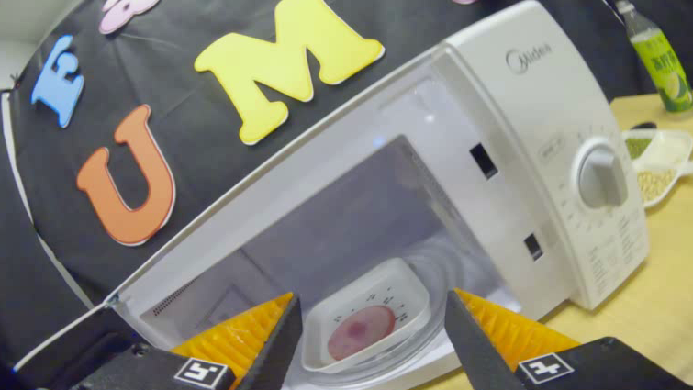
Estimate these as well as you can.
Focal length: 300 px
Give me the depth of the microwave at x=542, y=149. [mm] Roughly is fine. Answer in JSON.
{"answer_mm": 122}
What's the camera depth reading for point x=531, y=296 in mm? Roughly is fine. Answer in JSON.
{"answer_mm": 177}
Estimate how far from the lens point x=295, y=76 is. [mm] Roughly is fine. Answer in JSON.
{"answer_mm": 508}
What's the distance to point x=312, y=124 from the camera position in mm? Roughly is fine. Answer in JSON.
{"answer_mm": 519}
